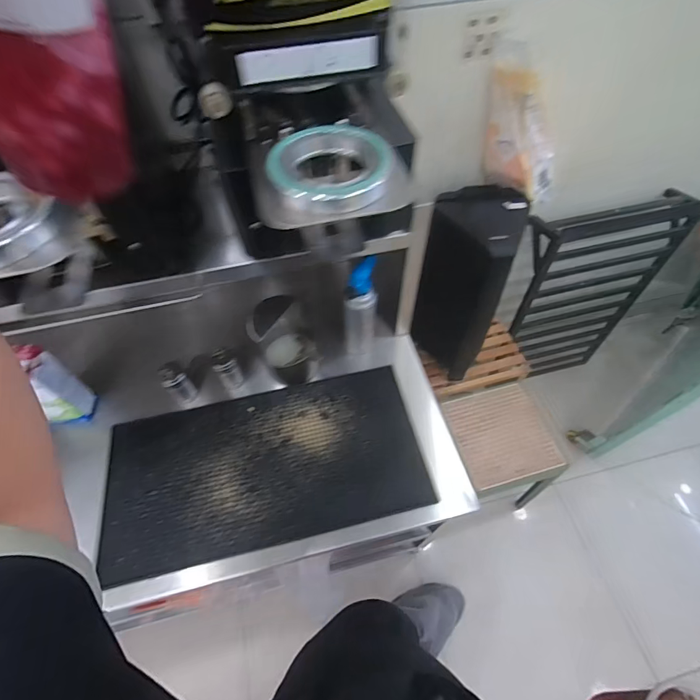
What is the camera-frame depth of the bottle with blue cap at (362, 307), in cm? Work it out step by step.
Edges: (361, 259), (361, 356)
True size across the line of sight ≈ 20.7 cm
Size in the image = 356 - 259 = 97 px
Focal length ≈ 380 px
Depth = focal length × true size / size in the image = 380 × 20.7 / 97 = 81.1 cm
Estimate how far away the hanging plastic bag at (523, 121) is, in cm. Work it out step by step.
Edges: (520, 41), (520, 191)
True size across the line of sight ≈ 33.0 cm
Size in the image = 191 - 41 = 150 px
Depth = focal length × true size / size in the image = 380 × 33.0 / 150 = 83.6 cm
